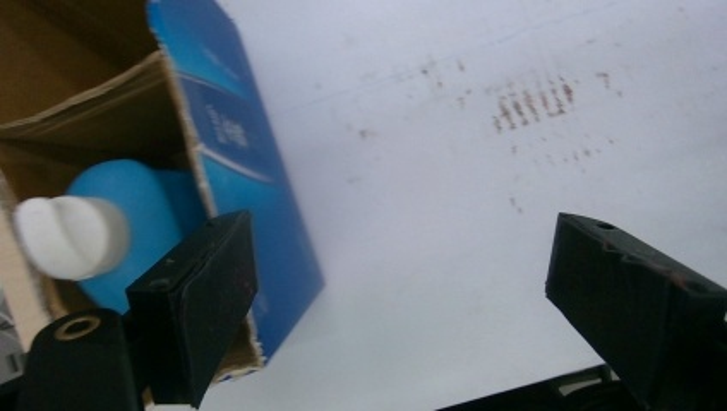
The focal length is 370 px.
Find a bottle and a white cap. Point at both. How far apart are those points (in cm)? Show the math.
Bottle: at (96, 233), depth ≈ 14.4 cm
White cap: at (71, 228), depth ≈ 14.0 cm
Difference across the image ≈ 0.7 cm
Depth difference = 14.4 - 14.0 = 0.4 cm
Straight-line distance = √(difference across the image² + depth difference²) = √(0.7² + 0.4²) = 0.8 cm
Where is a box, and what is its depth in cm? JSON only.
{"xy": [114, 93], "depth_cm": 17.8}
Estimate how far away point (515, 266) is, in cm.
32.9
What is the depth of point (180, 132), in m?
0.276
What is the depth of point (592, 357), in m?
0.329
